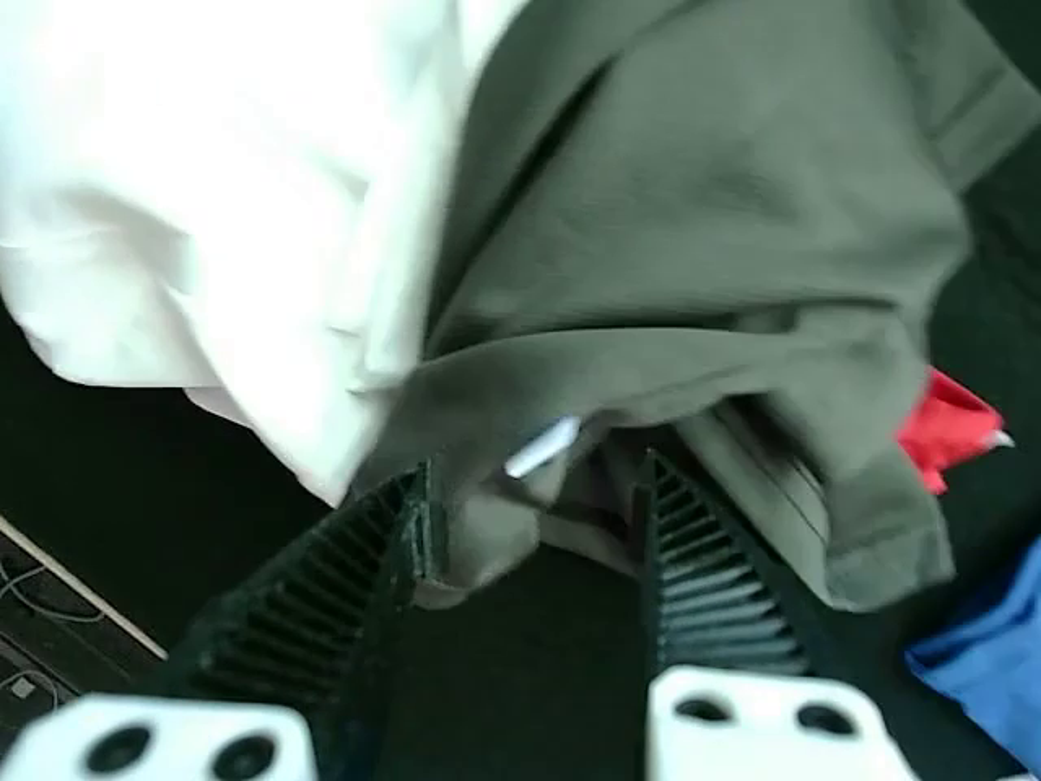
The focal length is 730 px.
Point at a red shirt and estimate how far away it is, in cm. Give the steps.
Location: (953, 431)
Edge pixels: (907, 453), (981, 400)
Size in the image = √((981 − 907)² + (453 − 400)²) = 91 px
True size ≈ 2.7 cm
Distance = focal length × true size ÷ size in the image = 730 × 2.7 ÷ 91 = 21.7 cm
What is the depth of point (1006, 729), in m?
0.234
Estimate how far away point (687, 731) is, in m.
0.073
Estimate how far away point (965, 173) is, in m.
0.228
